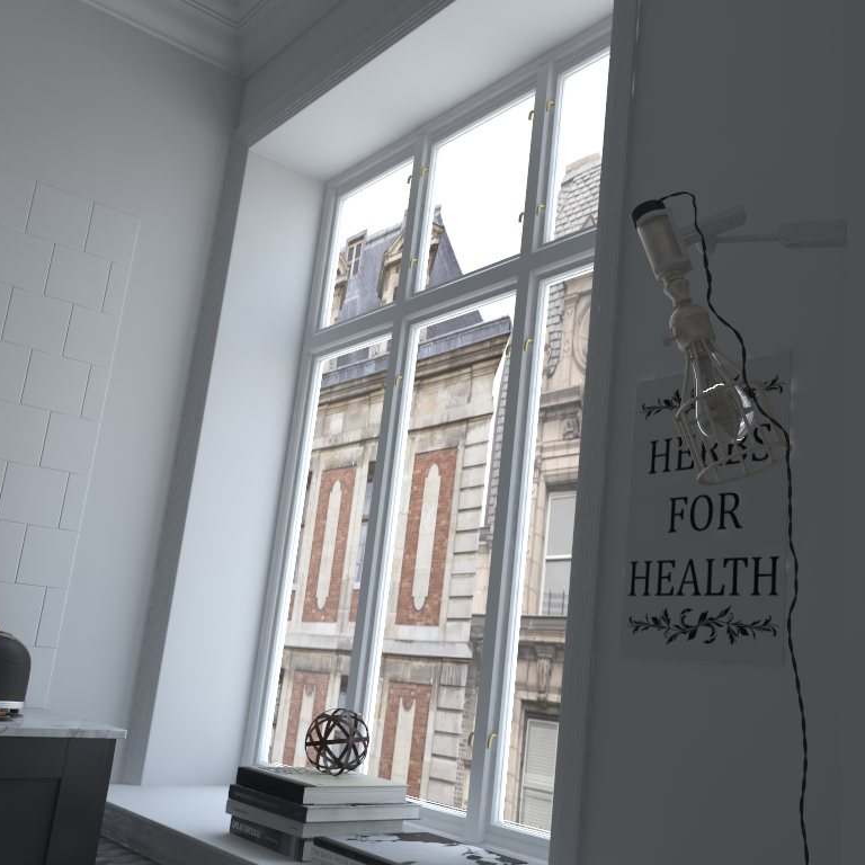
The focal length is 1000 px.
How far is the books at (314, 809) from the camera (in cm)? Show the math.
Edge pixels: (228, 798), (418, 818)
Actual size ~ 42.6 cm
Size in pixels = sqrt((418 - 228)**2 + (818 - 798)**2) = 191 px
Distance from the camera = focal length * actual size / size in pixels = 1000 * 42.6 / 191 = 223.0 cm
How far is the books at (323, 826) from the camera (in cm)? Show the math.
Edge pixels: (226, 812), (418, 819)
Actual size ~ 42.9 cm
Size in pixels = sqrt((418 - 226)**2 + (819 - 812)**2) = 192 px
Distance from the camera = focal length * actual size / size in pixels = 1000 * 42.9 / 192 = 223.4 cm
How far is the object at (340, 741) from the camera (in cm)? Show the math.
Edge pixels: (336, 708), (336, 775)
Actual size ~ 15.5 cm
Size in pixels = 775 - 708 = 67 px
Distance from the camera = focal length * actual size / size in pixels = 1000 * 15.5 / 67 = 231.3 cm
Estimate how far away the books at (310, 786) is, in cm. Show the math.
Edge pixels: (236, 780), (406, 793)
Actual size ~ 38.4 cm
Size in pixels = sqrt((406 - 236)**2 + (793 - 780)**2) = 170 px
Distance from the camera = focal length * actual size / size in pixels = 1000 * 38.4 / 170 = 225.9 cm
